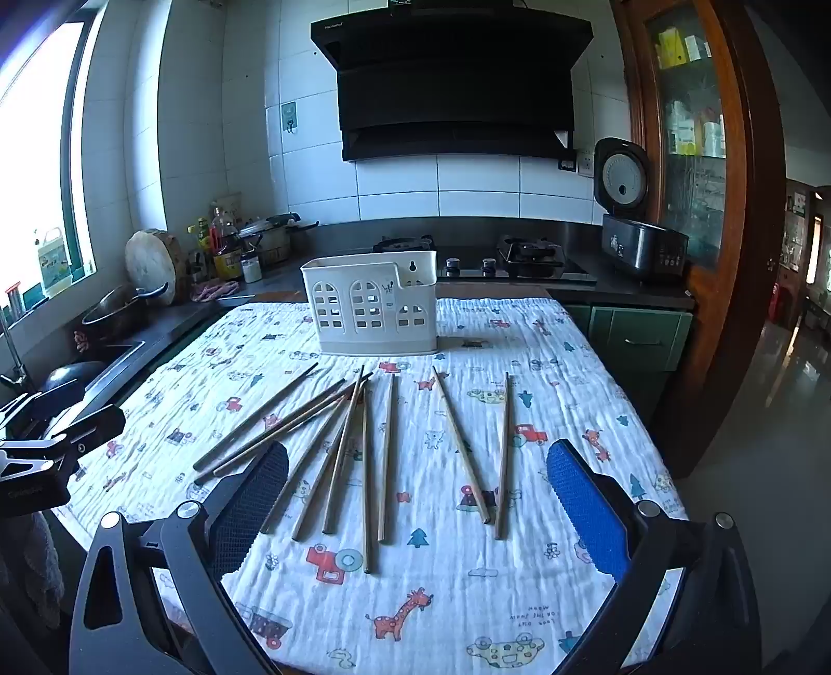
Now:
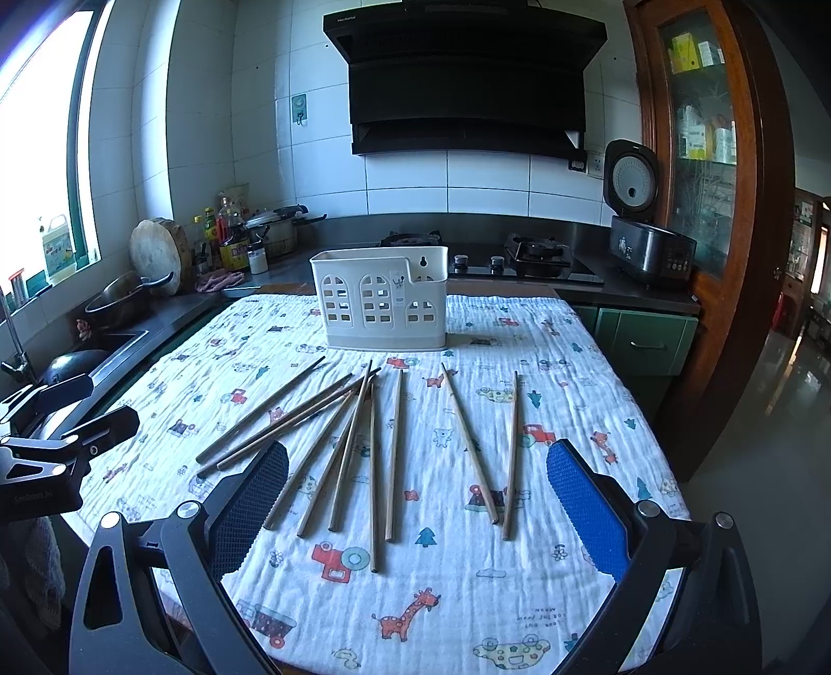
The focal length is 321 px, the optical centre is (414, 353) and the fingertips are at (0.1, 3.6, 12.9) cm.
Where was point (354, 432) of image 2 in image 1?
[347, 436]
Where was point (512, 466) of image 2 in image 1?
[504, 466]
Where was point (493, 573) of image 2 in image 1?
[485, 572]
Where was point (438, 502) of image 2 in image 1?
[429, 503]
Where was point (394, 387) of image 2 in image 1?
[386, 391]
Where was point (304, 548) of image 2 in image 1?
[299, 551]
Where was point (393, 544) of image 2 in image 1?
[386, 546]
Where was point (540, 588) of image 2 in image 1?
[534, 587]
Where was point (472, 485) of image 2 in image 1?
[463, 485]
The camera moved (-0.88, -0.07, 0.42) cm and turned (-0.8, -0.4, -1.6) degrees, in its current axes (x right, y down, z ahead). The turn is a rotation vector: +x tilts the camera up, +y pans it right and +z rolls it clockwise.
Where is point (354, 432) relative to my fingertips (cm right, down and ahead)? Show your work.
Same point in image 1: (347, 436)
Lens distortion: small
Corrected for the turn = (347, 436) rotated by (0.8, 0.4, 1.6) degrees = (347, 429)
Parallax in x = 347 - 354 = -7 px, too small to triangulate
Depth by eye ≈ 31.8 cm
Right of the camera ≈ -6.1 cm
Down from the camera ≈ 8.0 cm
From the fingertips = (right, down, depth) - fingertips = (-6.1, 8.0, 31.8) - (0.1, 3.6, 12.9) = (-6.2, 4.4, 18.9) cm
Between the fingers? no
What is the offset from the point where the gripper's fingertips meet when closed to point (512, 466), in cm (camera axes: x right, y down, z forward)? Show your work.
Same point in image 1: (504, 466)
Lens distortion: too large to triangulate
Depth by eye ≈ 27.5 cm
Right of the camera ≈ 9.2 cm
Down from the camera ≈ 10.5 cm
From the fingertips = (right, down, depth) - fingertips = (9.2, 10.5, 27.5) - (0.1, 3.6, 12.9) = (9.1, 6.9, 14.6) cm
Between the fingers? no
